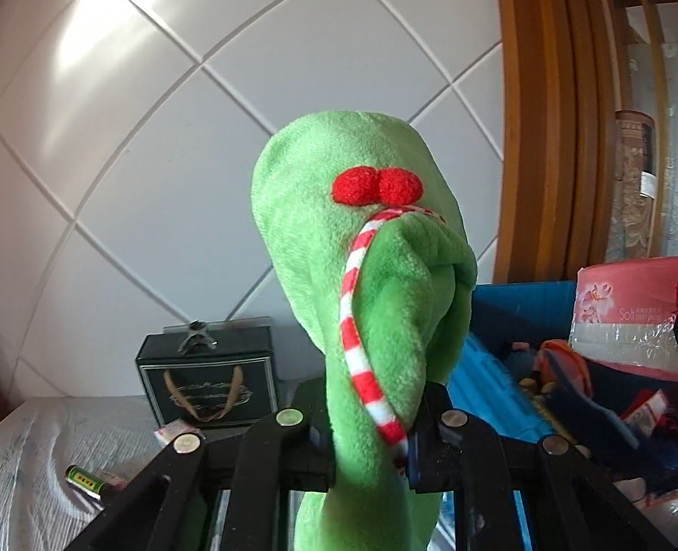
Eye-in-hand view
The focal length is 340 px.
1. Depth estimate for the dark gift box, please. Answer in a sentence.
The scene depth at the dark gift box is 22.7 inches.
